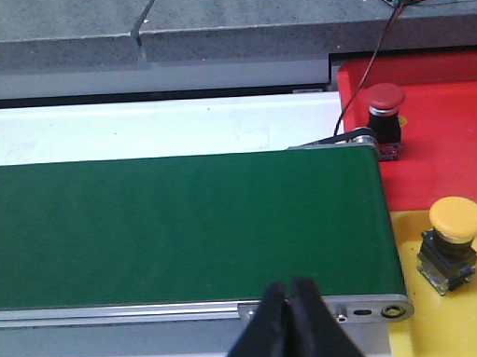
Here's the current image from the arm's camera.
### How wide should I open the fingers to get around the yellow button at column 457, row 216?
Approximately 3.6 centimetres.

### I'm wondering whether the red button at column 385, row 95 is less wide than 2 centimetres.
No.

### For this image, determine the depth of the red button at column 385, row 95.
Approximately 43.5 centimetres.

### Tell me how far into the scene the yellow button at column 457, row 216 sits, measured from the camera.
Approximately 32.5 centimetres.

